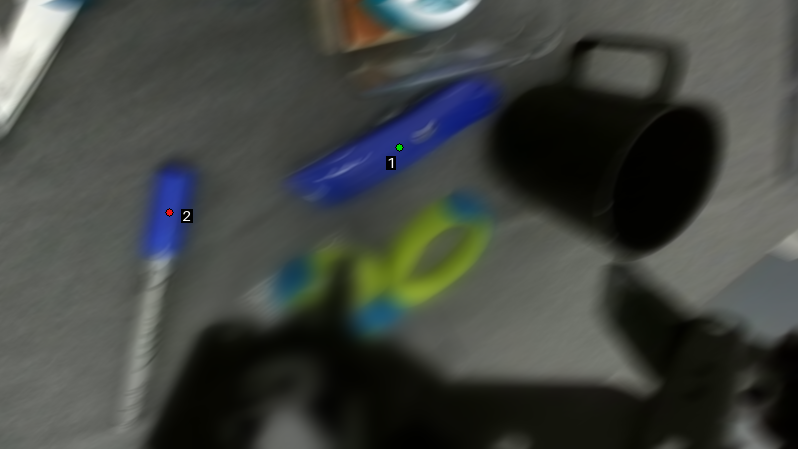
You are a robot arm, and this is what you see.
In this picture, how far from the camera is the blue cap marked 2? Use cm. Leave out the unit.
22.7
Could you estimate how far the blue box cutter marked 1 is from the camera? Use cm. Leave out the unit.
26.6
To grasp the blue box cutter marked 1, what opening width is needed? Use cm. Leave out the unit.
3.0
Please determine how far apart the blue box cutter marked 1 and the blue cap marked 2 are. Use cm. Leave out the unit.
12.7
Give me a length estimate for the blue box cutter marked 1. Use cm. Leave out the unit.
13.1
